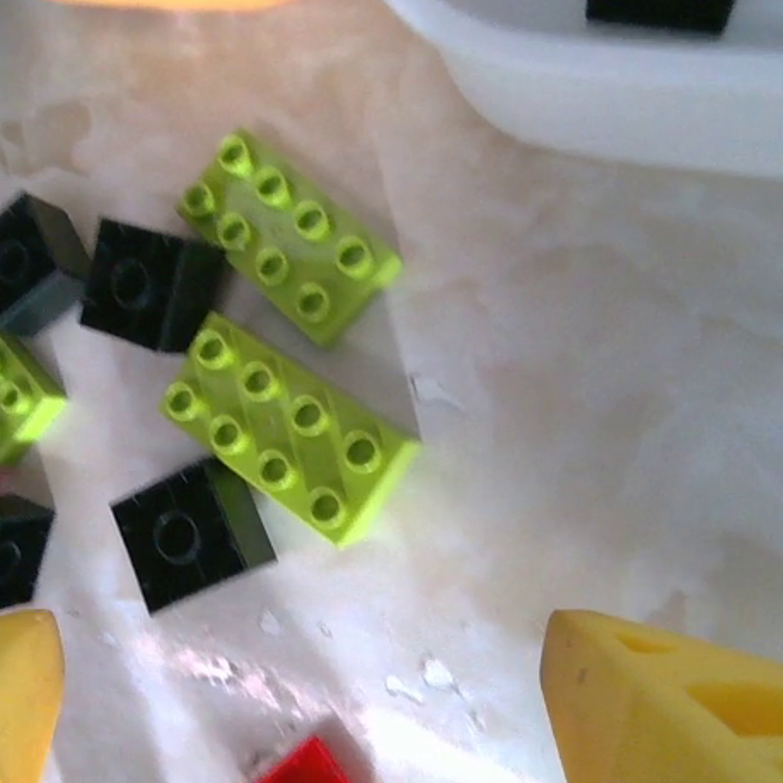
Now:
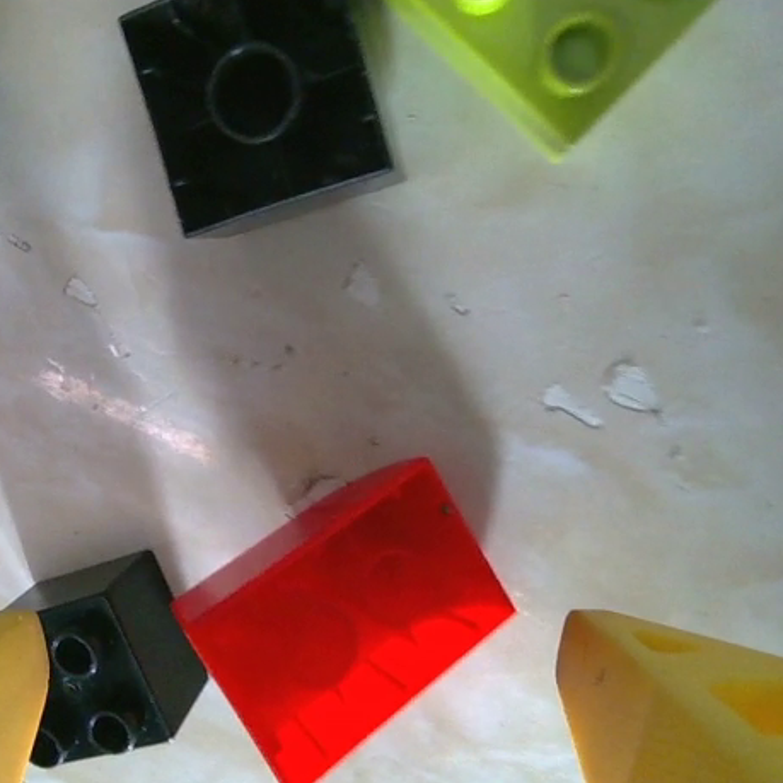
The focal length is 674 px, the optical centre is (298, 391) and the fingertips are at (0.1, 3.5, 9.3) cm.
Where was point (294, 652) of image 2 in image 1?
out of view
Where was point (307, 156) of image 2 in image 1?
[207, 566]
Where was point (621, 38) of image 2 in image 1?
[342, 500]
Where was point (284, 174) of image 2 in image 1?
[200, 573]
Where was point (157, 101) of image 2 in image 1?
[130, 543]
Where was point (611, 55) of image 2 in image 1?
[340, 508]
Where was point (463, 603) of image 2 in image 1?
out of view
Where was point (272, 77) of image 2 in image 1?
[185, 527]
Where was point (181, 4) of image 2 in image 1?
[140, 495]
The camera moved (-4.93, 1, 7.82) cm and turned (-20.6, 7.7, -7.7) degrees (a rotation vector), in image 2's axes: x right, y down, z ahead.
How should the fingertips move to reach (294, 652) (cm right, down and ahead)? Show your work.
In image 1: out of view, so can't triangulate
Depth: about 10.5 cm
Right of the camera = (x - centre x) * depth / focal length = (294 - 298) * 10.5 / 674 = -0.1 cm
Down from the camera = (y - centre y) * depth / focal length = (652 - 391) * 10.5 / 674 = 4.1 cm
From the fingertips = (right, down, depth) - fingertips = (-0.1, 4.1, 10.5) - (0.1, 3.5, 9.3) = (-0.2, 0.6, 1.2) cm
If I closed now, would that point be between the fingertips? maybe
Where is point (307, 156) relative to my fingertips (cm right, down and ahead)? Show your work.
In image 1: (207, 566)
Lens distortion: small
Without the rotation = (207, 566) rotated by (20.6, -7.7, 7.7) degrees = (109, 301)
Parallax in x = 109 - 307 = -198 px
Pixels from centre = 109 - 298 = -189 px
Depth = (focal length * move right - pixels from centre * move ahead) / parallax = (674 * (-4.93) - (-189) * 7.82) / (-198) = (-3322.82 - (-1477.98)) / (-198) = -1844.84 / (-198) = 9.3 cm
Right of the camera = (x - centre x) * depth / focal length = (307 - 298) * 9.3 / 674 = 0.1 cm
Down from the camera = (y - centre y) * depth / focal length = (156 - 391) * 9.3 / 674 = -3.2 cm
From the fingertips = (right, down, depth) - fingertips = (0.1, -3.2, 9.3) - (0.1, 3.5, 9.3) = (0.0, -6.7, 0.0) cm
If I closed now, would that point be between the fingertips? no
